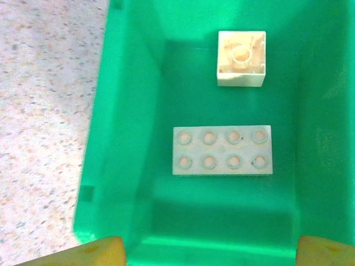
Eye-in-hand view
Query: Relative to the gripper, how far over to the left or right is the green bin near (x=107, y=128) in cm?
Result: 4.5 to the left
Query: Approach-axis distance from fingertips to the green bin near (x=107, y=128), please. (Unit: cm) Number only.
Result: 3.6
